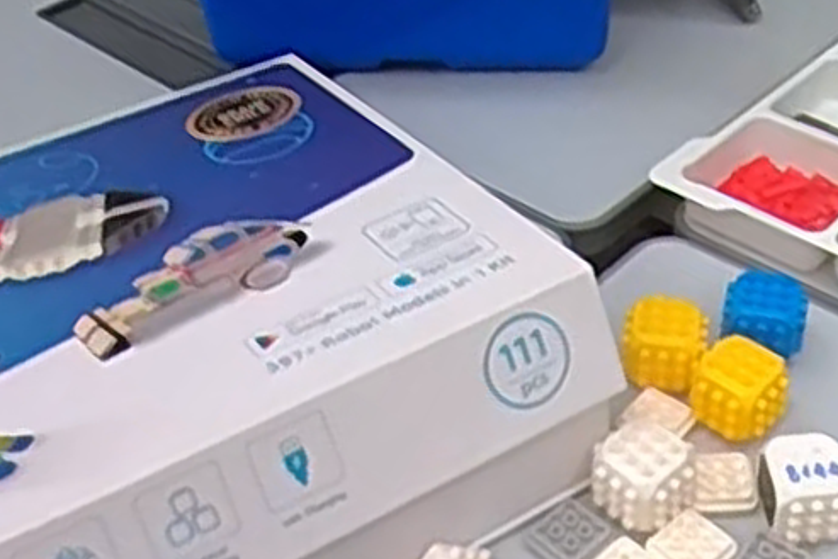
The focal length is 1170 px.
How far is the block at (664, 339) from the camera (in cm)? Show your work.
Opposite edges: (664, 295), (664, 392)
Real size ≈ 4.3 cm
Size in pixels = 392 - 295 = 97 px
Depth = focal length × real size / size in pixels = 1170 × 4.3 / 97 = 51.9 cm
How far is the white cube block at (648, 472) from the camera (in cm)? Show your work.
Opposite edges: (642, 422), (642, 535)
Real size ≈ 4.5 cm
Size in pixels = 535 - 422 = 113 px
Depth = focal length × real size / size in pixels = 1170 × 4.5 / 113 = 46.6 cm
